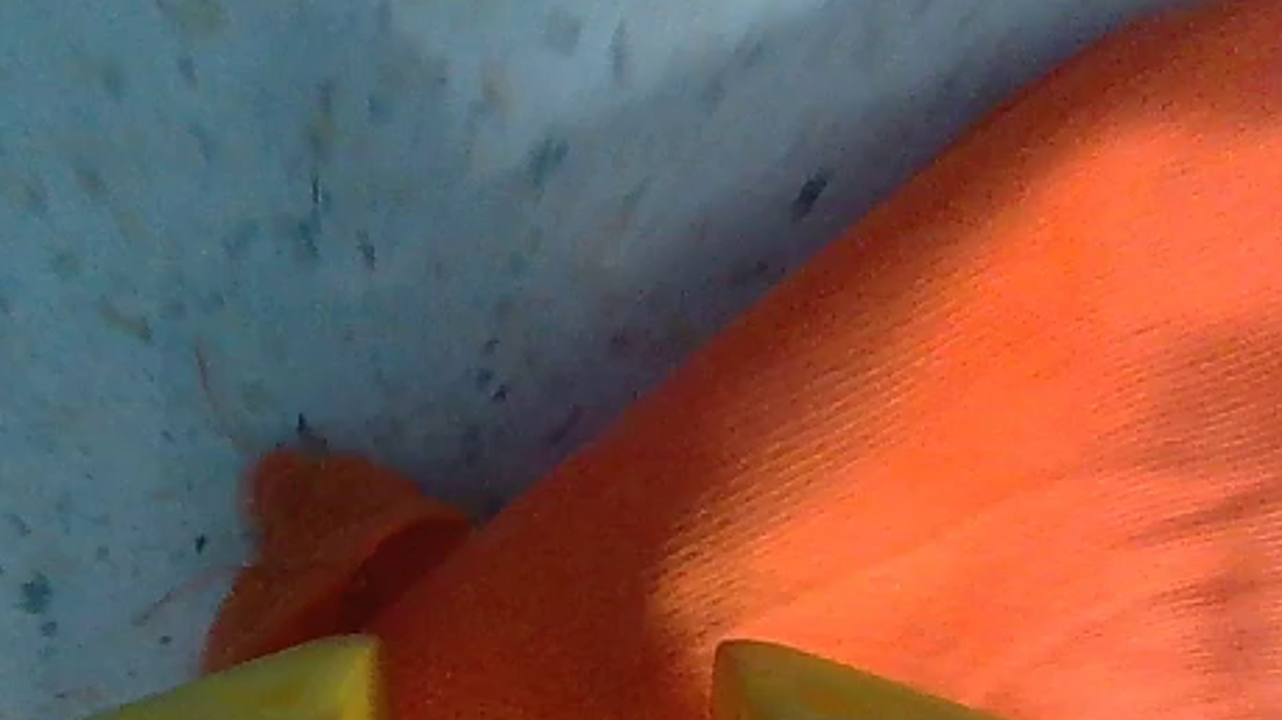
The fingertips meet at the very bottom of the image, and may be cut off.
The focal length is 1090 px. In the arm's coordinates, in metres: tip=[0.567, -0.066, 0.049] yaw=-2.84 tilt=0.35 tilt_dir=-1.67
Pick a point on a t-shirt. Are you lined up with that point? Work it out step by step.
T-shirt: pixel (1093, 358)
Where the gripper would land: (538, 660)
Gap right in the picture ~ 0.062 m
Gap up in the picture ~ 0.024 m
Picture right, in the arm's axes = (cos(yaw), sin(yaw)) = (cos(-2.84), sin(-2.84)) = (-0.955, -0.297)
Picture up, in the arm's axes = (-sin(yaw), cos(yaw)) = (0.297, -0.955)
Move = gap right * picture right + gap up * picture up = 0.062 * (-0.955, -0.297) + 0.024 * (0.297, -0.955) = (-0.052, -0.041) m
Goal = tip + move = (0.567, -0.066) + (-0.052, -0.041) = (0.515, -0.107) m
Distance to move = sqrt((-0.052)**2 + (-0.041)**2) = 0.066 m
Lined up (within 0.02 m)? 0.066 >= 0.02, so no
